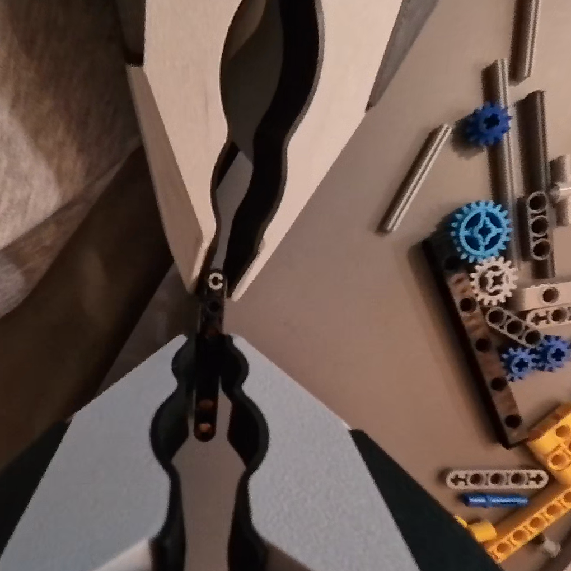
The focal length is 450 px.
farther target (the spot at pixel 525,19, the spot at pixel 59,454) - The spot at pixel 525,19
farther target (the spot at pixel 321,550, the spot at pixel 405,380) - The spot at pixel 405,380
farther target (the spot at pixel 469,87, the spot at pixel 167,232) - The spot at pixel 469,87
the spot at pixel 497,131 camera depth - 7.2 inches
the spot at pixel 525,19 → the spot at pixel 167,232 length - 5.6 inches
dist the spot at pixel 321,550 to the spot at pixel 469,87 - 6.8 inches
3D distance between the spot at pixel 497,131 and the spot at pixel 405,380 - 3.6 inches
